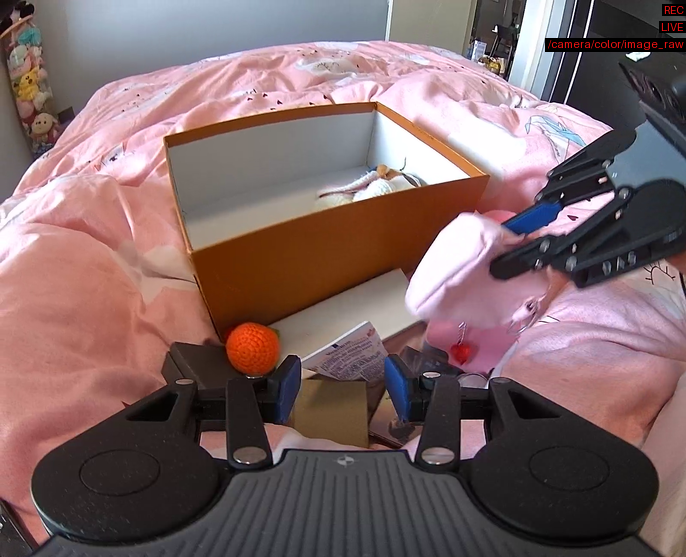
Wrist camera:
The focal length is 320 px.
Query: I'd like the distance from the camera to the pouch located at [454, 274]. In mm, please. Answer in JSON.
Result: {"value_mm": 203}
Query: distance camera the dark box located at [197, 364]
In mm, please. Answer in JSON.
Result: {"value_mm": 214}
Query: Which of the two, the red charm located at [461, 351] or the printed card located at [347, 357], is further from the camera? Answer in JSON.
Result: {"value": "red charm"}
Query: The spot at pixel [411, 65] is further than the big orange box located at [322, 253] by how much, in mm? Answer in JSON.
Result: {"value_mm": 722}
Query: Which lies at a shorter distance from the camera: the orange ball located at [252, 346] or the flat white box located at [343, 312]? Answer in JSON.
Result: {"value": "orange ball"}
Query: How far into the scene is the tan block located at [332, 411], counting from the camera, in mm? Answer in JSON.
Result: {"value_mm": 239}
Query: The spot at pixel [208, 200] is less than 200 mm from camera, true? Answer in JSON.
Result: {"value": false}
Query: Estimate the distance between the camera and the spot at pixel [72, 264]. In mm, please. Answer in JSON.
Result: {"value_mm": 210}
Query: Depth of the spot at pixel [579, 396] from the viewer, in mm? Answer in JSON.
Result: {"value_mm": 133}
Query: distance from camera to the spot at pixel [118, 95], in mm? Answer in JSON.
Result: {"value_mm": 752}
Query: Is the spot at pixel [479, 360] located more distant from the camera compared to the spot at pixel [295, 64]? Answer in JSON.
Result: {"value": false}
